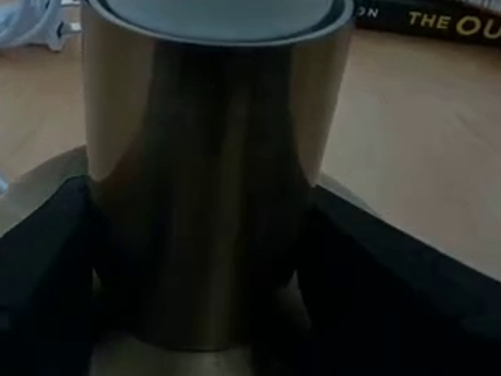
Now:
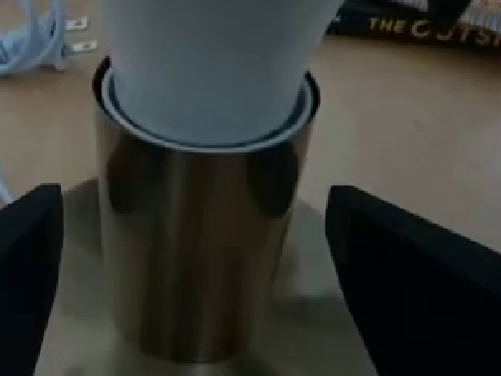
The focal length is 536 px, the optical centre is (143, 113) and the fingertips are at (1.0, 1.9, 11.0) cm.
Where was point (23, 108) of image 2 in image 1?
[14, 86]
